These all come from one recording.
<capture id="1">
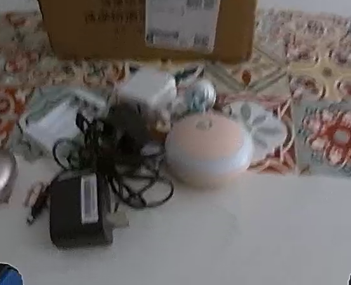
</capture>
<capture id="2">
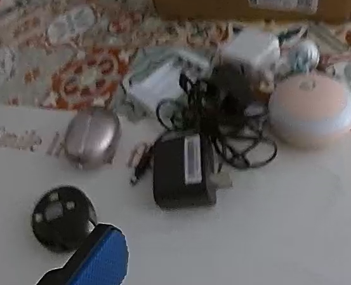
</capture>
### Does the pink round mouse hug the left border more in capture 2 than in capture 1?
no

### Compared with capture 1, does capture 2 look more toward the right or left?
left

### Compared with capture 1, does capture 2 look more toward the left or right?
left

